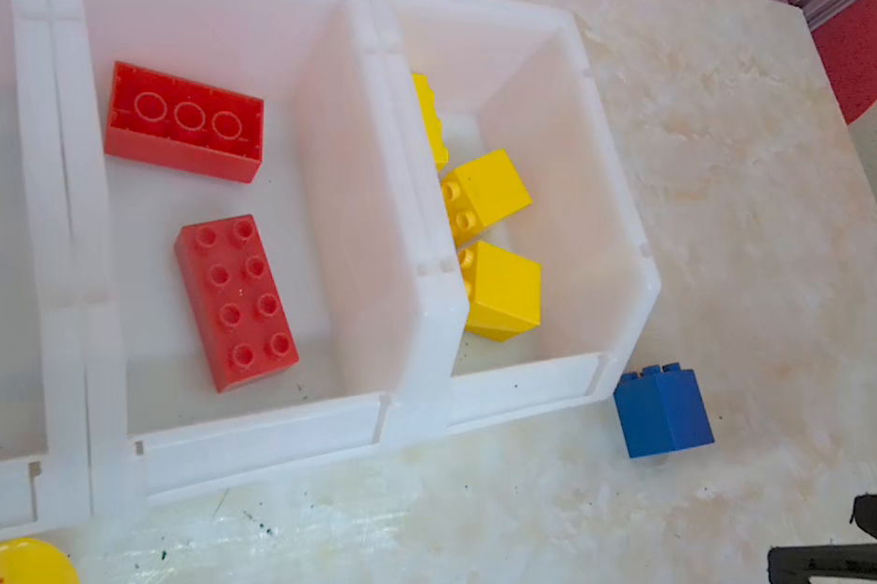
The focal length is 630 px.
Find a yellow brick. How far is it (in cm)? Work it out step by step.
Location: (499, 275)
Endpoints: (498, 247), (508, 338)
Size in pixels = √((508 - 498)² + (338 - 247)²) = 92 px
Physical size ≈ 4.3 cm
Depth = focal length · physical size / size in pixels = 630 · 4.3 / 92 = 29.4 cm
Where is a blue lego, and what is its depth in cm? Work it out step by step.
Location: (662, 412)
Endpoints: (620, 420), (701, 399)
Size in pixels = √((701 - 620)² + (420 - 399)²) = 84 px
Physical size ≈ 4.3 cm
Depth = focal length · physical size / size in pixels = 630 · 4.3 / 84 = 32.2 cm
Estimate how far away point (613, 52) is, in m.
0.467
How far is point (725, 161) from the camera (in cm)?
48.5
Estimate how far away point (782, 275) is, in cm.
47.1
